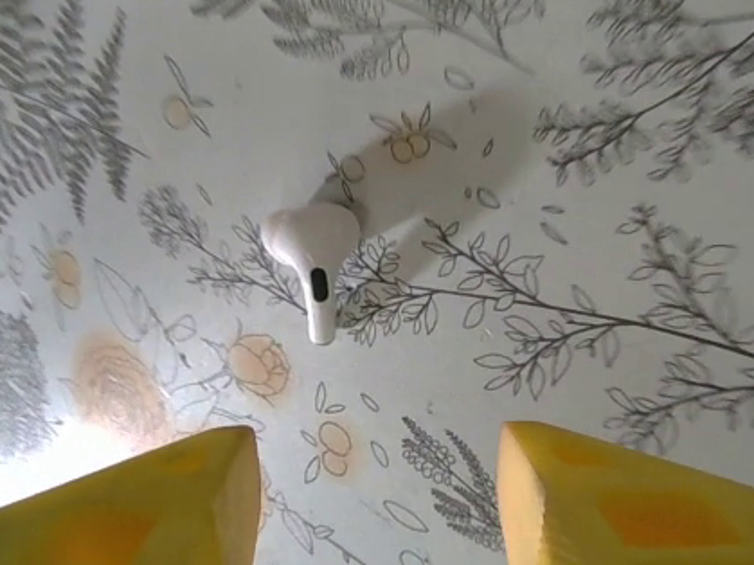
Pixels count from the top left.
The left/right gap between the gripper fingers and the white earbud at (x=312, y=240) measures 1.3 centimeters to the left.
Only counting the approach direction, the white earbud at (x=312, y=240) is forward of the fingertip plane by 5.5 centimeters.
